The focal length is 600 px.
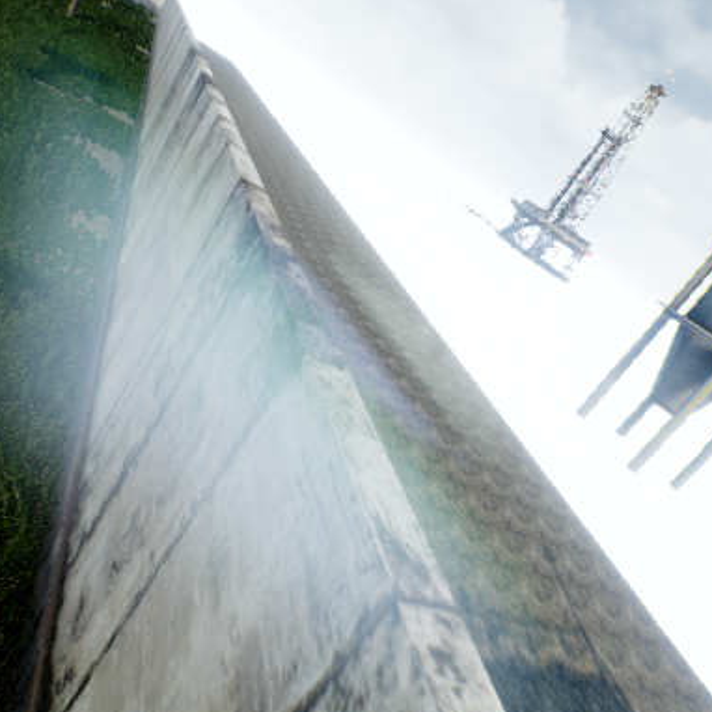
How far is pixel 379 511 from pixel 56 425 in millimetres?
6112

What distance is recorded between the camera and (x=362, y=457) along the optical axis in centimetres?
196

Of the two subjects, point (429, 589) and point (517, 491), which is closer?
point (429, 589)

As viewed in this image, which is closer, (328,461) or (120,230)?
(328,461)

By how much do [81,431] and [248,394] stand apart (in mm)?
3839

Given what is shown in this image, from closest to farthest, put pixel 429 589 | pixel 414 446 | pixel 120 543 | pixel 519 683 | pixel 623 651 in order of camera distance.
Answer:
pixel 429 589, pixel 120 543, pixel 519 683, pixel 623 651, pixel 414 446

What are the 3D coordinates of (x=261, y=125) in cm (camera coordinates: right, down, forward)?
(-660, -1629, 4174)

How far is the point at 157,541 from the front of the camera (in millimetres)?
3041

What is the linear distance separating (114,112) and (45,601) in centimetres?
1996

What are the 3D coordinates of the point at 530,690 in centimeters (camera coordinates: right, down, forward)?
(225, 429, 775)

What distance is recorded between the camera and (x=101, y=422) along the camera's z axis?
541 centimetres

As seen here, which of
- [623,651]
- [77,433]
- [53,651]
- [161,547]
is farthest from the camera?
[623,651]

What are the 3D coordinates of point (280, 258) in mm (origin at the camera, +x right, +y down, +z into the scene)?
(-416, -549, 3305)

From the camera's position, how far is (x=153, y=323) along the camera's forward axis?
513 cm

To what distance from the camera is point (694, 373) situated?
66.6ft

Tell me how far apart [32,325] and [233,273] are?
5077mm

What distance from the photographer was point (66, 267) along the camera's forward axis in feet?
32.7

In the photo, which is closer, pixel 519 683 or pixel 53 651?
pixel 53 651

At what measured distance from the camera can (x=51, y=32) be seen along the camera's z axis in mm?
23352

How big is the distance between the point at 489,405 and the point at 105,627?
14.8 metres

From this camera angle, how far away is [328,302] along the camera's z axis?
650 inches

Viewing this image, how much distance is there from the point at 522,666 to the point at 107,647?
6.65 m

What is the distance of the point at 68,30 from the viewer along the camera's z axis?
2719 centimetres
